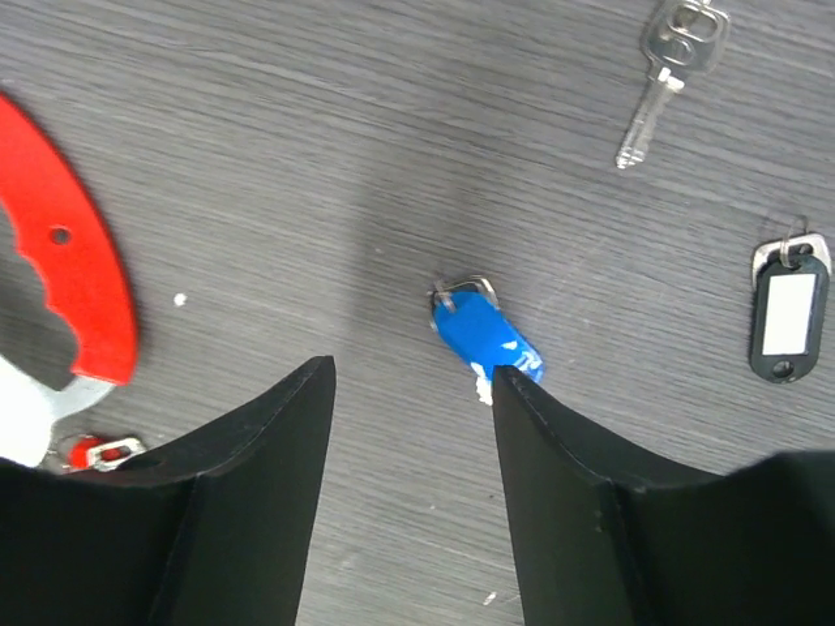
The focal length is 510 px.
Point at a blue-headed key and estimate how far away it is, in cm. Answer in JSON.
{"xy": [485, 337], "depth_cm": 18.6}
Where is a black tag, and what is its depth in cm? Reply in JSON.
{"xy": [786, 314], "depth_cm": 17.6}
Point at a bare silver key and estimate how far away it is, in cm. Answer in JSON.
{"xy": [666, 78], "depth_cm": 16.2}
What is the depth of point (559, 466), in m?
0.077
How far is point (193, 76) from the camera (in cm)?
17.5
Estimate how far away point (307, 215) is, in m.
0.185
